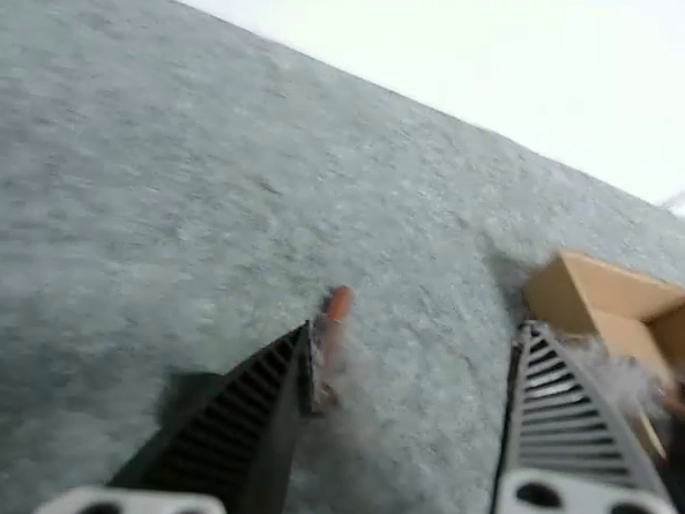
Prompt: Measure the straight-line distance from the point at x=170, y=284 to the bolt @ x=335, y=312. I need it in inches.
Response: 3.0

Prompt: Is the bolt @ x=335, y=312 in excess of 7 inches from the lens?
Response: yes

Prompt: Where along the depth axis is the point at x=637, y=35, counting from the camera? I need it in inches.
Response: 18.8

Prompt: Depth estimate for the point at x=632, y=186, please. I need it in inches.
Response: 25.0

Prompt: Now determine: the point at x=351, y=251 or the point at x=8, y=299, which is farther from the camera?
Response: point at x=351, y=251

